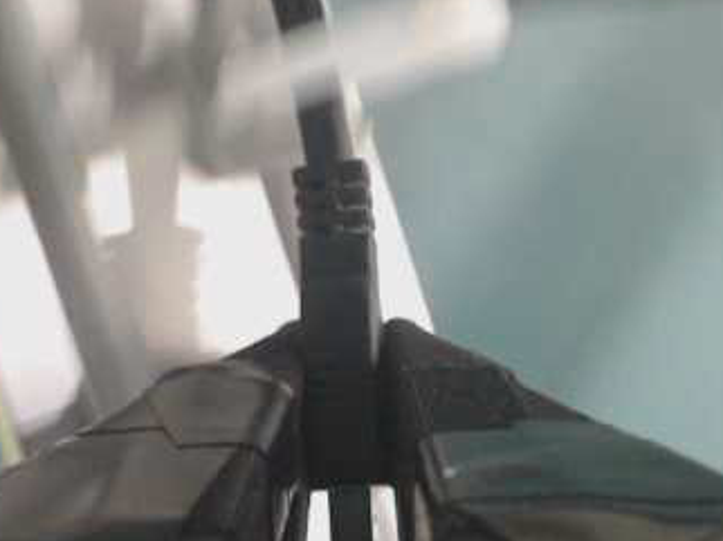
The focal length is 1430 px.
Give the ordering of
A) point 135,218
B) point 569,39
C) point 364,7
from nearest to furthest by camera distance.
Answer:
1. point 135,218
2. point 364,7
3. point 569,39

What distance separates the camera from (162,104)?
0.550 feet

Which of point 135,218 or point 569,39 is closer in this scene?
point 135,218

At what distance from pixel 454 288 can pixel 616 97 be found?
0.168 ft

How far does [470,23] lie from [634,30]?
0.126 metres

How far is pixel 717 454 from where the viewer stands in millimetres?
253

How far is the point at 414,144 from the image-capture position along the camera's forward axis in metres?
0.223

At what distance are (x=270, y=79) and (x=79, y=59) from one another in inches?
0.87

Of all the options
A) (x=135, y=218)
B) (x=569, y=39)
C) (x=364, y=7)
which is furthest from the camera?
(x=569, y=39)

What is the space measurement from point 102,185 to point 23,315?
0.017 metres

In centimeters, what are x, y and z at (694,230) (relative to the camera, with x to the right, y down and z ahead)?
(6.0, -0.7, 25.7)

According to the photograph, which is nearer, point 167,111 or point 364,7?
point 167,111

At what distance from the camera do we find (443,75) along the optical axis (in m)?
0.228

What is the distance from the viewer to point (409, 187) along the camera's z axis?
221 millimetres

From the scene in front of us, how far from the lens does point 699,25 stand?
0.263 m

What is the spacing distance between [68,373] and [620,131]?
0.124 meters

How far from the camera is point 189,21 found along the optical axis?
0.562 ft

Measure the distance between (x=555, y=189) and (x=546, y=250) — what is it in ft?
0.035

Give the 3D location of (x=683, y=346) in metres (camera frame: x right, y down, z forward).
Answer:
(0.057, 0.013, 0.251)

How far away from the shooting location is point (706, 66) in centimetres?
26.3

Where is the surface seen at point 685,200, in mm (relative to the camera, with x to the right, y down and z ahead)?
(58, -12, 256)

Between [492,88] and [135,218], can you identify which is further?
[492,88]

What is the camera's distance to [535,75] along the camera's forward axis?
9.42 inches
